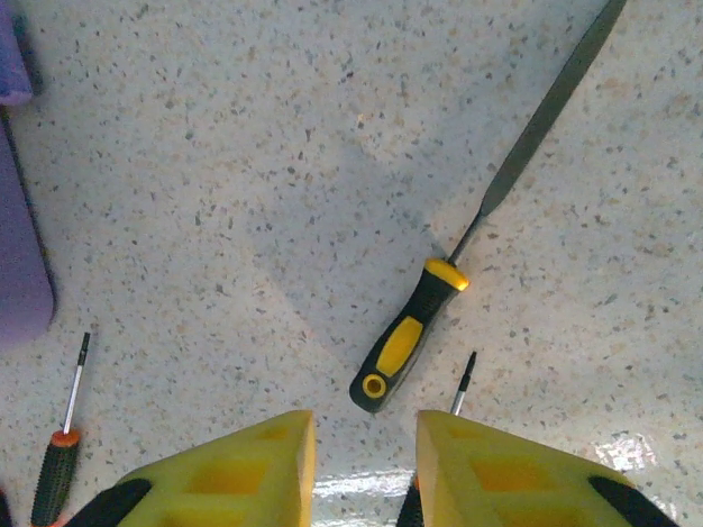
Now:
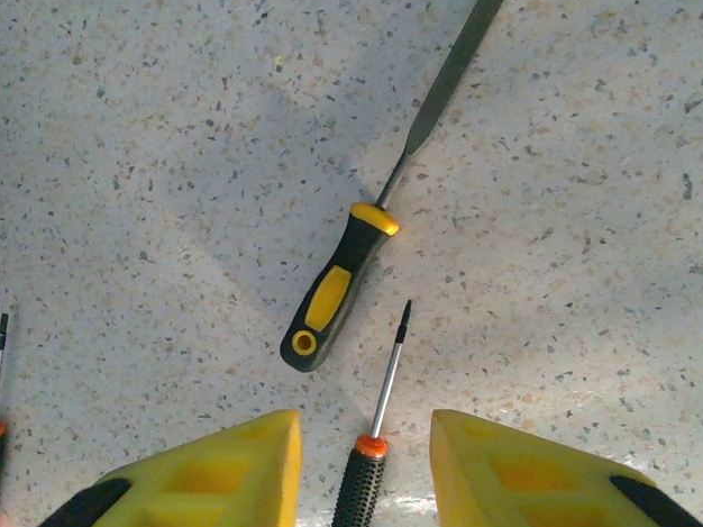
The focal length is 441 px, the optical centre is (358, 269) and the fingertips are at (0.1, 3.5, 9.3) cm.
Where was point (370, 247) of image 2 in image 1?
[441, 301]
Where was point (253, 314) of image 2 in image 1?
[321, 351]
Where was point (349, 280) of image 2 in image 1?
[421, 331]
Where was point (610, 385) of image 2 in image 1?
[666, 447]
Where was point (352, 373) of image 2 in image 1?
[413, 414]
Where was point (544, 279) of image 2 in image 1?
[605, 341]
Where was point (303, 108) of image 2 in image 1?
[382, 163]
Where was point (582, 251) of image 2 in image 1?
[644, 317]
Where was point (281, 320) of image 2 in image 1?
[348, 360]
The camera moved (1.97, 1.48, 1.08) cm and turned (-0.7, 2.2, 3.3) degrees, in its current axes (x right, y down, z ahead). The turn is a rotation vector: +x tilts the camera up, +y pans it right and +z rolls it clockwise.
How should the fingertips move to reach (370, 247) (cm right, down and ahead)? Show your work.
In image 1: (441, 301)
Lens distortion: small
With the camera's turn undone = (441, 301) rotated by (0.7, -2.2, -3.3) degrees = (425, 291)
Disparity in x = 425 - 370 = 55 px
Pixels from centre = 425 - 358 = 67 px
Depth = (focal length × move right - pixels from centre × move ahead) / disparity = (441 × 1.97 - 67 × 1.08) / 55 = (868.77 - 72.36) / 55 = 796.41 / 55 = 14.5 cm
Right of the camera = (x - centre x) × depth / focal length = (370 - 358) × 14.5 / 441 = 0.4 cm
Down from the camera = (y - centre y) × depth / focal length = (247 - 269) × 14.5 / 441 = -0.7 cm
From the fingertips = (right, down, depth) - fingertips = (0.4, -0.7, 14.5) - (0.1, 3.5, 9.3) = (0.3, -4.2, 5.2) cm
Between the fingers? no
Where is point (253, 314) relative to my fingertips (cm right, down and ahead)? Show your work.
In image 1: (321, 351)
Lens distortion: small
With the camera's turn undone = (321, 351) rotated by (0.7, -2.2, -3.3) degrees = (309, 348)
Disparity in x = 309 - 253 = 56 px
Pixels from centre = 309 - 358 = -49 px
Depth = (focal length × move right - pixels from centre × move ahead) / disparity = (441 × 1.97 - (-49) × 1.08) / 56 = (868.77 - (-52.92)) / 56 = 921.69 / 56 = 16.5 cm
Right of the camera = (x - centre x) × depth / focal length = (253 - 358) × 16.5 / 441 = -3.9 cm
Down from the camera = (y - centre y) × depth / focal length = (314 - 269) × 16.5 / 441 = 1.7 cm
From the fingertips = (right, down, depth) - fingertips = (-3.9, 1.7, 16.5) - (0.1, 3.5, 9.3) = (-4.0, -1.8, 7.2) cm
Between the fingers? no
